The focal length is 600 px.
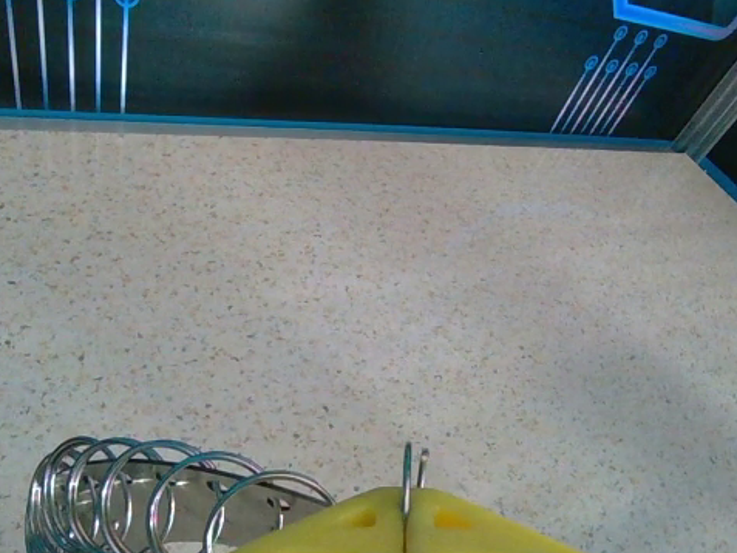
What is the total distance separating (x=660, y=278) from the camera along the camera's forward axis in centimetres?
58.4

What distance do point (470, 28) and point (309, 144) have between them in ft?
0.658

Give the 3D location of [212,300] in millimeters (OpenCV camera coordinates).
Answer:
(-100, 16, 390)

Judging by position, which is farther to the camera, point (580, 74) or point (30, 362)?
point (580, 74)

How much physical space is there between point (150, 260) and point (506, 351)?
257 mm

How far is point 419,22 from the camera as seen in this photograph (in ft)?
1.847

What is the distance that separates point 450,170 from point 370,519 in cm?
53.7

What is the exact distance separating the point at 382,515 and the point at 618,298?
20.04 inches

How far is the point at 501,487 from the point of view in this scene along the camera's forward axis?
1.179 feet

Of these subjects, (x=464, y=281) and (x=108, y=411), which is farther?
(x=464, y=281)

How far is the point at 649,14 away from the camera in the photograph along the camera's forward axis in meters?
0.671

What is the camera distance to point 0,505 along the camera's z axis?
272mm

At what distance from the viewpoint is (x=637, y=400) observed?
0.451 meters

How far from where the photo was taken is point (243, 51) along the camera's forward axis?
516mm

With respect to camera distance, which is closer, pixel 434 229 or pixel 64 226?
pixel 64 226

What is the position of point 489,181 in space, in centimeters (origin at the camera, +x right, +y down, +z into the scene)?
(12.1, -9.5, 60.3)

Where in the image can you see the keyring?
(413, 471)

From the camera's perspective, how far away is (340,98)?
0.592m
